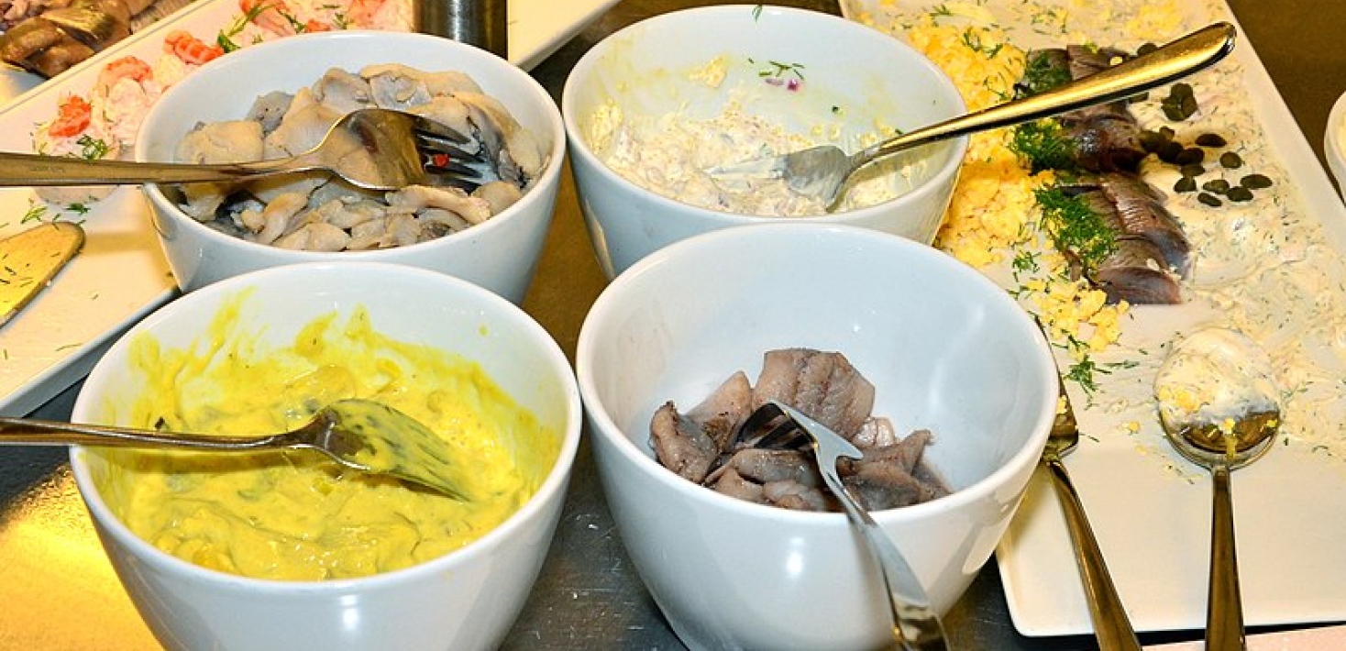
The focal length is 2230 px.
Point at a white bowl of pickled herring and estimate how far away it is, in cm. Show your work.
Pixel: (305, 68)
Edges: (137, 144), (560, 169)
Apparent span = √((560 − 137)² + (169 − 144)²) = 424 px
True span ≈ 15.0 cm
Distance = focal length × true span ÷ apparent span = 2230 × 15.0 ÷ 424 = 78.9 cm
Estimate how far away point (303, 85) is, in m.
0.826
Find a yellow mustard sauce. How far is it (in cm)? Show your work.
Pixel: (307, 483)
Edges: (109, 455), (557, 455)
Apparent span = 557 − 109 = 448 px
True span ≈ 13.7 cm
Distance = focal length × true span ÷ apparent span = 2230 × 13.7 ÷ 448 = 68.2 cm
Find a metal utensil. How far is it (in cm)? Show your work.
Pixel: (1060, 100)
Edges: (716, 176), (1233, 43)
Apparent span = √((1233 − 716)² + (176 − 43)²) = 534 px
True span ≈ 18.4 cm
Distance = focal length × true span ÷ apparent span = 2230 × 18.4 ÷ 534 = 76.8 cm
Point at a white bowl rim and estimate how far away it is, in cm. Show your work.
Pixel: (373, 579)
Edges: (78, 487), (579, 406)
Apparent span = √((579 − 78)² + (487 − 406)²) = 508 px
True span ≈ 13.9 cm
Distance = focal length × true span ÷ apparent span = 2230 × 13.9 ÷ 508 = 61.0 cm
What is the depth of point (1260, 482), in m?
0.754
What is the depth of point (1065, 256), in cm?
85.1
